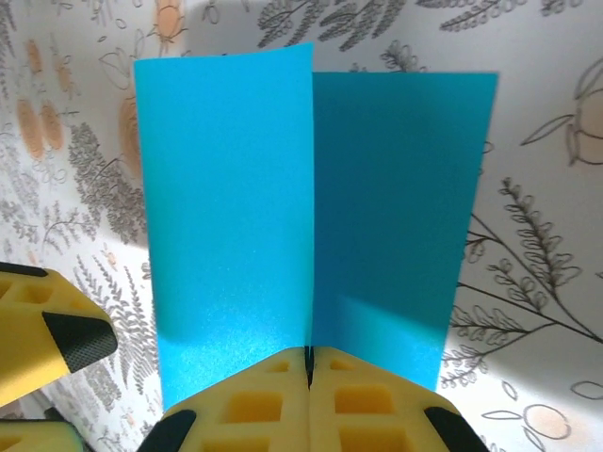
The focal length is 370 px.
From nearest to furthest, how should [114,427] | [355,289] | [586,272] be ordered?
1. [586,272]
2. [355,289]
3. [114,427]

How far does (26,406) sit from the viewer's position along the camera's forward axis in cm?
57.6

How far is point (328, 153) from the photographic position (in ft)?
0.330

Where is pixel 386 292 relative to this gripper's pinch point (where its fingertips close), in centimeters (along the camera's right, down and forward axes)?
(2.1, -1.7, 0.7)

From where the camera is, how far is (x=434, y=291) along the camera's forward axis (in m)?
0.094

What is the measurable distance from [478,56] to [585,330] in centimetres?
6.2

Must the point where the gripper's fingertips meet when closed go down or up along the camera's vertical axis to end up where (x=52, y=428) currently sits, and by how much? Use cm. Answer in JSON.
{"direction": "down", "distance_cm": 1.7}

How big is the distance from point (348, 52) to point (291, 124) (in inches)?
0.91

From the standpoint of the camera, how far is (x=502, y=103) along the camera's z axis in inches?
2.94

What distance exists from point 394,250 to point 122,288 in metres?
0.186

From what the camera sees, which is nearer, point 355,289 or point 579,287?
point 579,287

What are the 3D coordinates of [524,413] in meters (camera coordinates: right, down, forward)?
(0.054, 0.046, 0.089)

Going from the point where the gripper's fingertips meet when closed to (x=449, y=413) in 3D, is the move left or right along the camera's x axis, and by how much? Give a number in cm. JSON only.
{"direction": "right", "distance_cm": 2.3}

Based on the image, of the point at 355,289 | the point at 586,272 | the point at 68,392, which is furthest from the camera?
the point at 68,392

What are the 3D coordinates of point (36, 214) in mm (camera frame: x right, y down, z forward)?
(-215, -9, 292)

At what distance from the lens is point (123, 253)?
0.208m

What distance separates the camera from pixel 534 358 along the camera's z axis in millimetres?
84

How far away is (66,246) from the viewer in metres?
0.266

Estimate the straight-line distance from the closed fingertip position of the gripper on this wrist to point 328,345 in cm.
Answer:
2.3

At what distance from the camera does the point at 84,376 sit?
330 mm

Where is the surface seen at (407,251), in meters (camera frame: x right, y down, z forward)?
(0.027, 0.007, 0.095)

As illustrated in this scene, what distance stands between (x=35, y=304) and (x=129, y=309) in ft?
0.330

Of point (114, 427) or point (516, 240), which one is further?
point (114, 427)

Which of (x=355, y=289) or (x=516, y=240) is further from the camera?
(x=355, y=289)

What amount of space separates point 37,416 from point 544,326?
0.692 metres

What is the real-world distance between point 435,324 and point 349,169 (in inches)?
1.85

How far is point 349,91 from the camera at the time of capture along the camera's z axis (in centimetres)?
9.4
